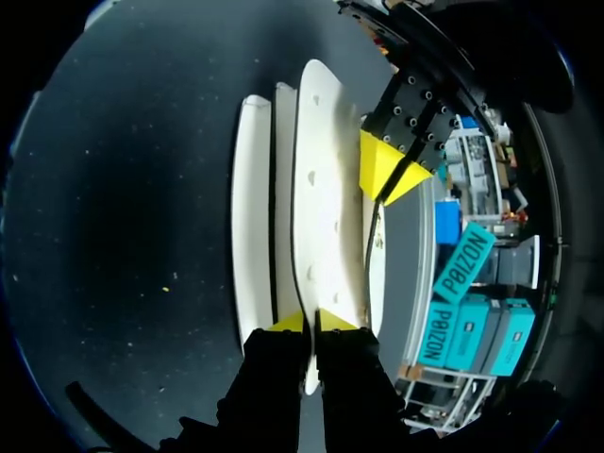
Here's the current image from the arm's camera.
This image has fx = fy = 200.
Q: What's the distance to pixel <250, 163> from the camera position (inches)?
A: About 5.0 inches.
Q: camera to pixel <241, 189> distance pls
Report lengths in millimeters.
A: About 123 millimeters.
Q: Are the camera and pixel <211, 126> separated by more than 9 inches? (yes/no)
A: No.
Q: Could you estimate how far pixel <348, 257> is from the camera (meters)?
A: About 0.140 meters.
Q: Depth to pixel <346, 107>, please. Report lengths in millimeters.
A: About 141 millimeters.
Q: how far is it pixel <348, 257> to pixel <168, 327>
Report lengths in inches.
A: About 5.1 inches.
